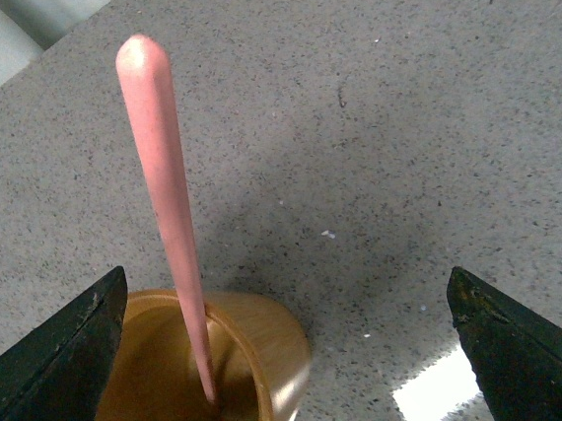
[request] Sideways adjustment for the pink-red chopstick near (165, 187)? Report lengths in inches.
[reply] Left by 0.9 inches.
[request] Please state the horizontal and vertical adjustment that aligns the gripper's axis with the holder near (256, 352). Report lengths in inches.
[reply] Left by 0.2 inches, down by 1.5 inches.
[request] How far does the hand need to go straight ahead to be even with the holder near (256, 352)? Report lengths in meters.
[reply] 0.006 meters.
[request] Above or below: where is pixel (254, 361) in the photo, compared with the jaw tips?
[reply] Below.
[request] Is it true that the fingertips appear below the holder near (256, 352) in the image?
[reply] No.
